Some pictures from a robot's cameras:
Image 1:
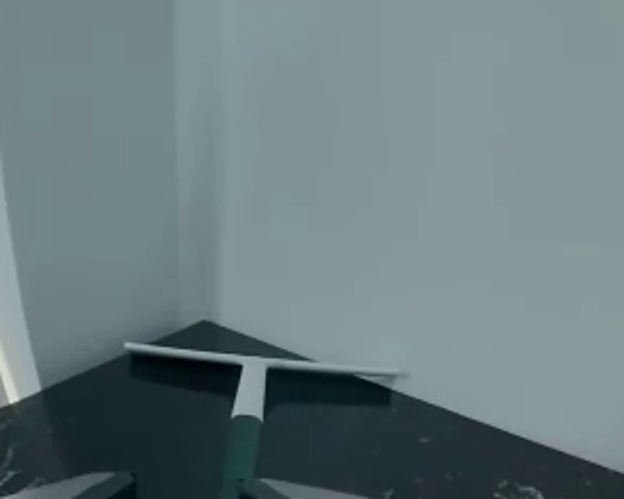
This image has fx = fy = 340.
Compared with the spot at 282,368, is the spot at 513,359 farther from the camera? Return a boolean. false
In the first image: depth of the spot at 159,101 approximately 0.332 metres
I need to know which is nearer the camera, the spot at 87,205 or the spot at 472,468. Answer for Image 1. the spot at 472,468
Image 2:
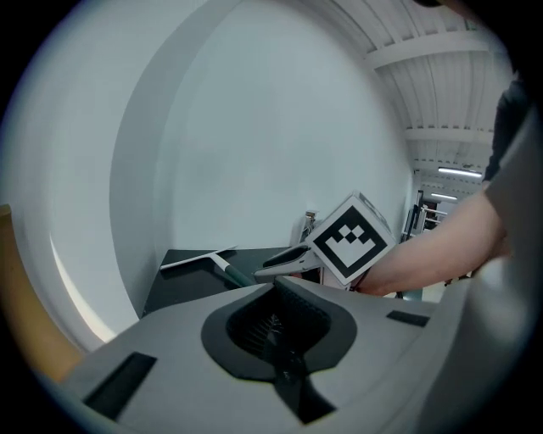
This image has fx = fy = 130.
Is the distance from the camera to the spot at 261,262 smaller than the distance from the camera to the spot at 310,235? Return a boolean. false
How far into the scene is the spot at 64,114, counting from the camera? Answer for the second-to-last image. approximately 0.248 metres
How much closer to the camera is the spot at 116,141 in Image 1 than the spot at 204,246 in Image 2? 0.071 metres
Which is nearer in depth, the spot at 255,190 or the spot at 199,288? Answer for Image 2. the spot at 199,288
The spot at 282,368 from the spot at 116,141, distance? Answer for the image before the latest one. approximately 0.269 metres
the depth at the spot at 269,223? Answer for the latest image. approximately 0.459 metres
